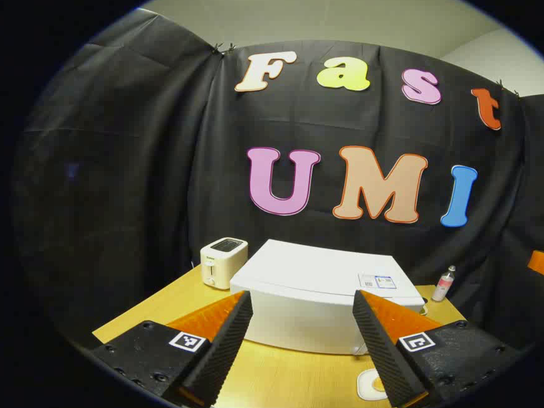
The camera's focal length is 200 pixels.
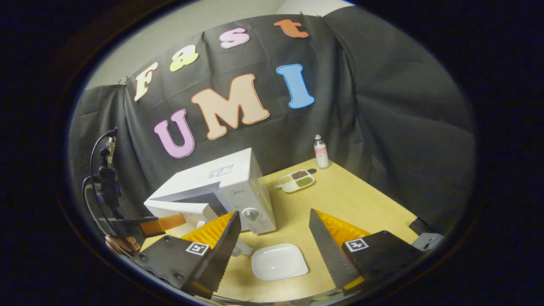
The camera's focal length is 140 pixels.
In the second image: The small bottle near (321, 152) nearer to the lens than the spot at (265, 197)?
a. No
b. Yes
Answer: a. No
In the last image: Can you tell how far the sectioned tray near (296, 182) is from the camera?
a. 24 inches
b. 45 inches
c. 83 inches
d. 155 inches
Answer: a. 24 inches
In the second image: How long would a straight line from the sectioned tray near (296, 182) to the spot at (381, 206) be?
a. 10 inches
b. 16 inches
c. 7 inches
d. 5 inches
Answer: b. 16 inches
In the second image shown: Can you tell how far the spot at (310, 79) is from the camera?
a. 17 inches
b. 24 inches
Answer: b. 24 inches
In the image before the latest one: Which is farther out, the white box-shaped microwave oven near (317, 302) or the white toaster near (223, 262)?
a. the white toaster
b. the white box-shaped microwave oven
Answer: a. the white toaster
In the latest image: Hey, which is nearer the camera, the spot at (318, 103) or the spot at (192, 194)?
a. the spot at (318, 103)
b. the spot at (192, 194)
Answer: b. the spot at (192, 194)
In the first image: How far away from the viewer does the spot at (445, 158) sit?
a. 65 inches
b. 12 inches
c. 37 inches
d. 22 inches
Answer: d. 22 inches
